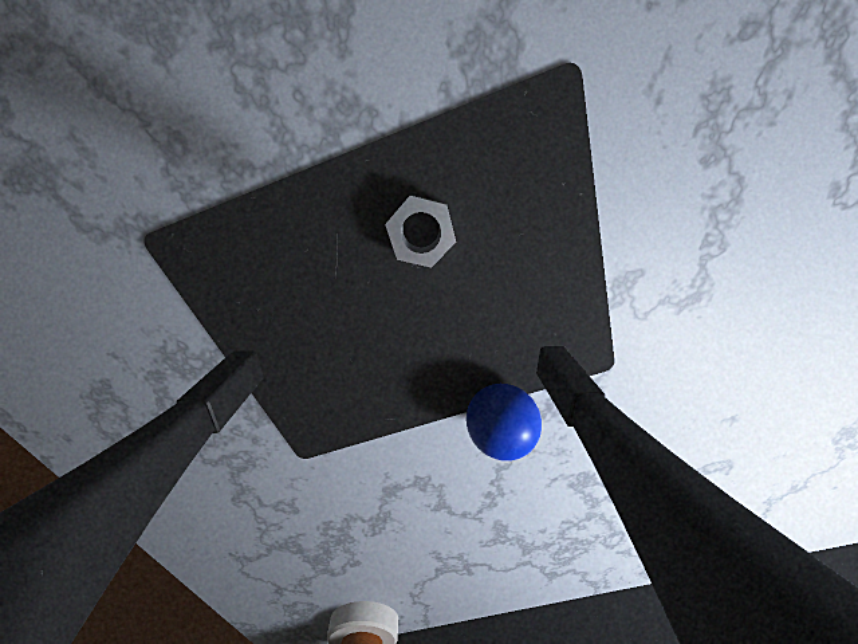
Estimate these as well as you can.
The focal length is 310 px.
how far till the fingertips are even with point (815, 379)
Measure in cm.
12.0 cm
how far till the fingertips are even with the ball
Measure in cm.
6.4 cm
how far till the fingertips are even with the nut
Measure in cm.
9.4 cm
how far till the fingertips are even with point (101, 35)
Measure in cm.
11.4 cm
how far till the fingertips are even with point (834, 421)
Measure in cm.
12.1 cm
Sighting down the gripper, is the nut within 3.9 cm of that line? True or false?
true
